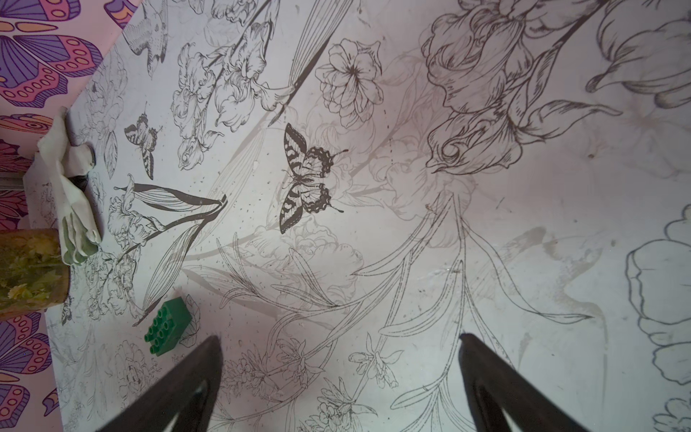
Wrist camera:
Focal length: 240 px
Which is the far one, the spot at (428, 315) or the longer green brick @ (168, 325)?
the longer green brick @ (168, 325)
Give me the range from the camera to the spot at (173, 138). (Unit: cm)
29.6 centimeters
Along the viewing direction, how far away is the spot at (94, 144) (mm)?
395 millimeters
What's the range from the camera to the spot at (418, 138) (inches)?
6.6 inches
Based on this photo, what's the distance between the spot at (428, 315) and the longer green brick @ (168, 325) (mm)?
282 millimeters
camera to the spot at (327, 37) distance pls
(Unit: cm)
19.5 centimeters
